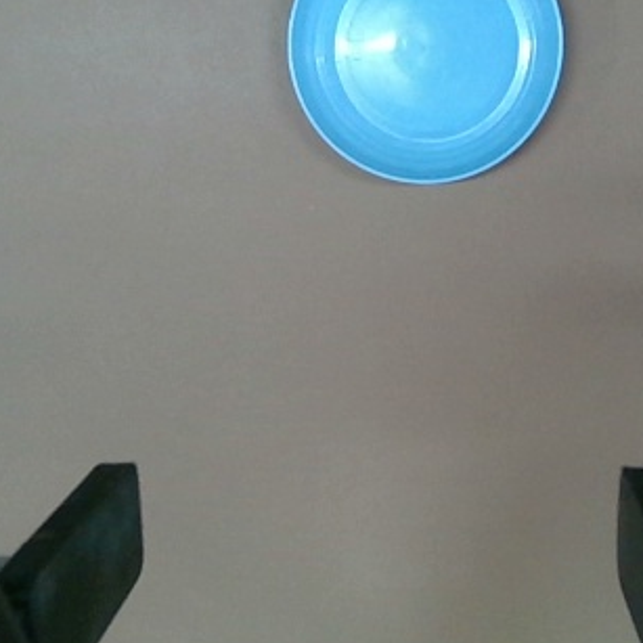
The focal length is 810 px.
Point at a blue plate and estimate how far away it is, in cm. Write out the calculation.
Location: (424, 42)
Endpoints: (287, 43), (564, 43)
Span in pixels = 564 - 287 = 277 px
Actual span: about 20.1 cm
Distance from the camera = focal length * actual span / span in pixels = 810 * 20.1 / 277 = 58.8 cm
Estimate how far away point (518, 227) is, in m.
0.62
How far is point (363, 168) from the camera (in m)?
0.60
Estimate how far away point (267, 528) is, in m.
0.67
